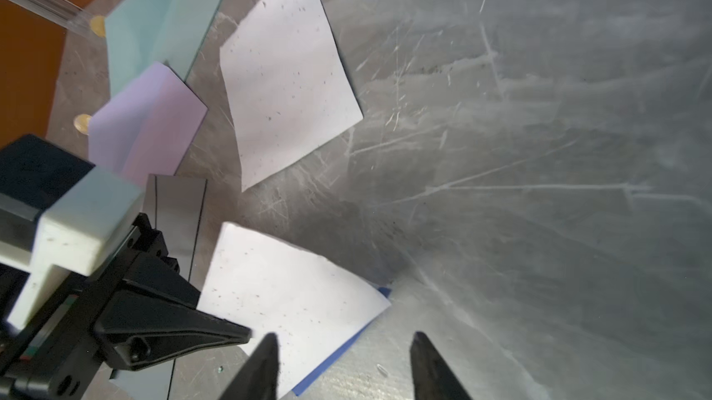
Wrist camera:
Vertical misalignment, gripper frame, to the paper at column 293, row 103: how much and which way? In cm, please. Up by 4 cm.
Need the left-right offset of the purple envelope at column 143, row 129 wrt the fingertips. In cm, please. Left by 27 cm.
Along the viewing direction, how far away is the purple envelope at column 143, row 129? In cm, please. Roughly 37 cm.
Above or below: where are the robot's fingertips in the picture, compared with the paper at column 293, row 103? Below.
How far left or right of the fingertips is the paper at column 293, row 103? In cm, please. Left by 5 cm.
